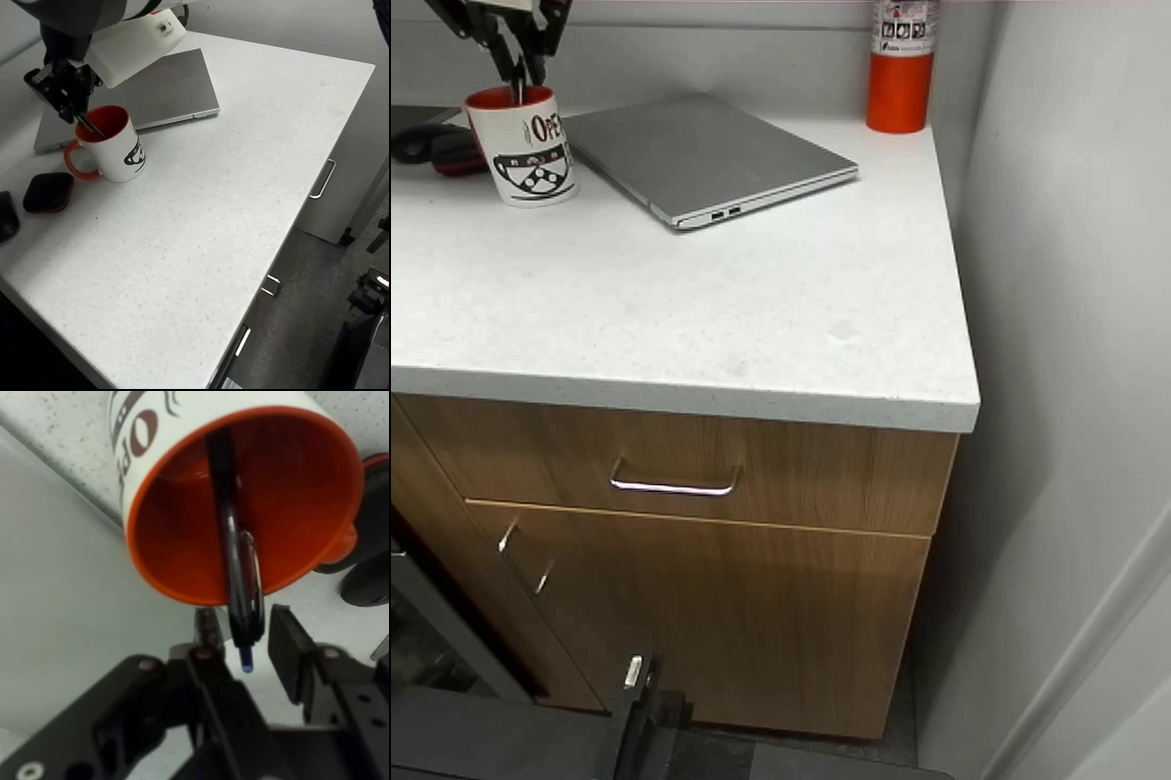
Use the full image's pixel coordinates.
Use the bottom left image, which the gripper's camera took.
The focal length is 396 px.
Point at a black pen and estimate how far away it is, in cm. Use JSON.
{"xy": [240, 586], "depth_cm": 15.4}
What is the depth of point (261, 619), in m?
0.157
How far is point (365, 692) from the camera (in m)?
0.099
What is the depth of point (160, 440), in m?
0.117
